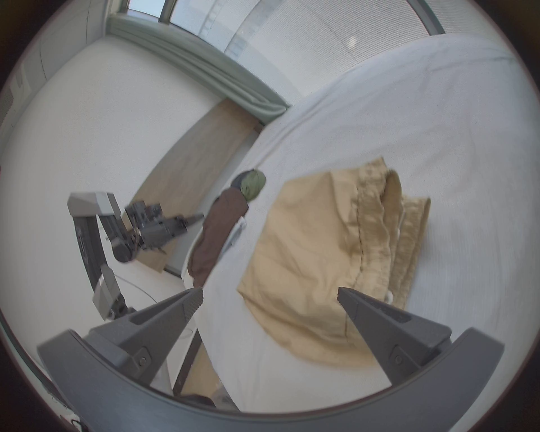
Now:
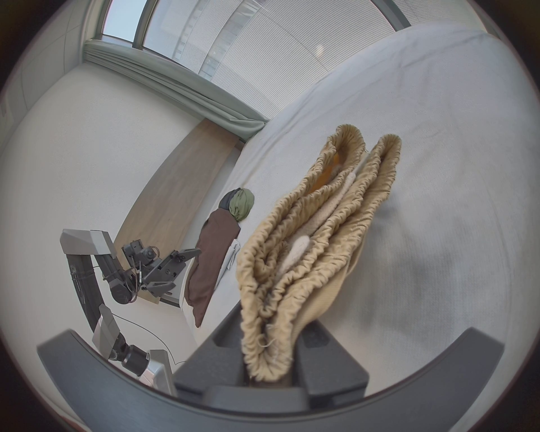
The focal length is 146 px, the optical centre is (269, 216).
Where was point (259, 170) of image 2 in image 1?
[274, 154]
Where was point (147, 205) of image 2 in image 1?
[162, 177]
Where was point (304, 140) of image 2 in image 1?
[322, 129]
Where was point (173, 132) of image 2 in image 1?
[194, 108]
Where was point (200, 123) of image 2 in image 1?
[221, 101]
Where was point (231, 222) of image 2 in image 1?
[240, 201]
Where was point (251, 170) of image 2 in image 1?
[266, 153]
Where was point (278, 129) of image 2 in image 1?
[299, 116]
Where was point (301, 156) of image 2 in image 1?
[316, 144]
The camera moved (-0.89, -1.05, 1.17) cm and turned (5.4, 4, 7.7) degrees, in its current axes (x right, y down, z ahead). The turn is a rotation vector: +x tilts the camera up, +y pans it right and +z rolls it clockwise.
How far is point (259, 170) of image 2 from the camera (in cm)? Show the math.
Same point in image 1: (274, 154)
Lens distortion: small
With the camera's turn undone = (274, 154) rotated by (-5.4, -4, -7.7) degrees = (257, 170)
Parallax in x = 257 - 259 = -2 px, too small to triangulate
Estimated depth ≈ 58.1 cm
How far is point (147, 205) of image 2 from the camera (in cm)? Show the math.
Same point in image 1: (162, 177)
Lens distortion: too large to triangulate
Estimated depth ≈ 75.8 cm
